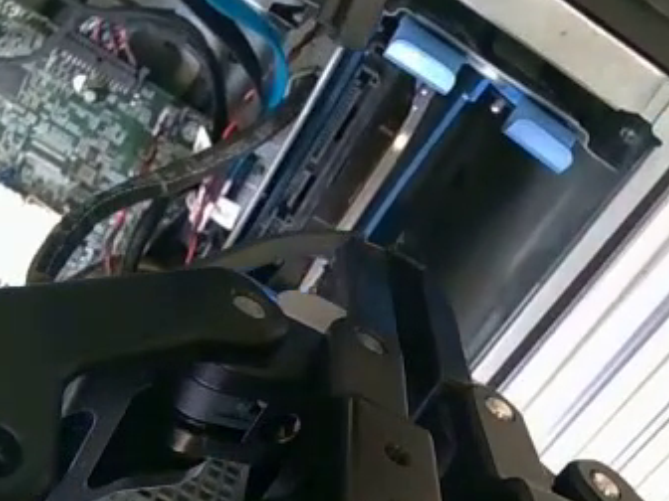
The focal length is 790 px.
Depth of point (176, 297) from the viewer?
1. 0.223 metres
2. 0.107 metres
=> 2
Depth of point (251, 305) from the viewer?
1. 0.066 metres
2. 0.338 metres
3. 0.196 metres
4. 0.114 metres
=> 4
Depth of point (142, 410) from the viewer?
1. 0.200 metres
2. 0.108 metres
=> 2
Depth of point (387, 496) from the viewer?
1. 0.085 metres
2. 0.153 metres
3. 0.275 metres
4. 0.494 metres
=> 1
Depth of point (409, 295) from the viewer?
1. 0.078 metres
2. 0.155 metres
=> 2
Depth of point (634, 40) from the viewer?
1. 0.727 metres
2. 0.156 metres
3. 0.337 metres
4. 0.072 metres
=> 2
